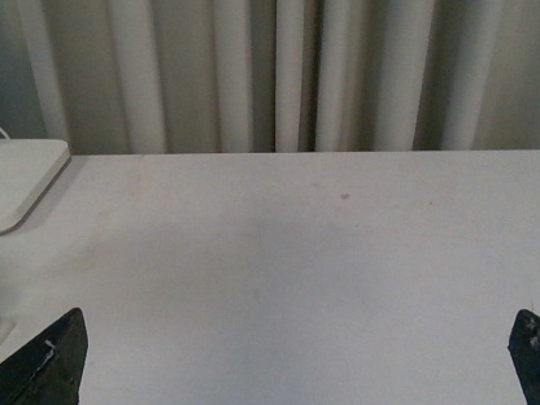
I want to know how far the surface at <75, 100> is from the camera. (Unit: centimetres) 60.0 cm
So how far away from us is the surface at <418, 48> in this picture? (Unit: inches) 21.4 in
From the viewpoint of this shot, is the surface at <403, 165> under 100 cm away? Yep
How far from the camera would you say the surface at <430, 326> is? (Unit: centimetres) 34.3 cm
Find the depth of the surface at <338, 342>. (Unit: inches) 13.0 in
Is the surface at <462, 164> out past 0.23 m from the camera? Yep
